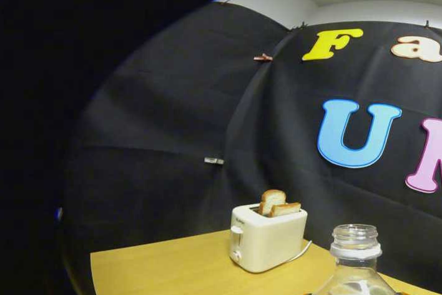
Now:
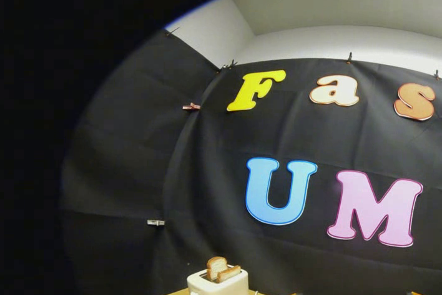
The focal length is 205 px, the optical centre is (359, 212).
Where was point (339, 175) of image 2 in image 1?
[426, 123]
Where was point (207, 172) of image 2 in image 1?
[277, 115]
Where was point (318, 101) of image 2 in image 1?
[400, 55]
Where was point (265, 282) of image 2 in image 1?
[323, 231]
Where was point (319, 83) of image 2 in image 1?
[400, 41]
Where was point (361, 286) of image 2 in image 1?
[430, 251]
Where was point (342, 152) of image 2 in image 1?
[428, 102]
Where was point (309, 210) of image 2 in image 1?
[388, 155]
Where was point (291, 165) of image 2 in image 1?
[372, 108]
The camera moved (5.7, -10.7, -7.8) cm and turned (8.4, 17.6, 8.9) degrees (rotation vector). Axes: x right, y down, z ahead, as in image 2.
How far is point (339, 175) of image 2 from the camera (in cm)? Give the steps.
Same point in image 1: (426, 123)
Lens distortion: too large to triangulate
Depth: about 77.5 cm
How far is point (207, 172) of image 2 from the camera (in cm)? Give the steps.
Same point in image 1: (277, 115)
Lens distortion: too large to triangulate
Depth: about 78.7 cm
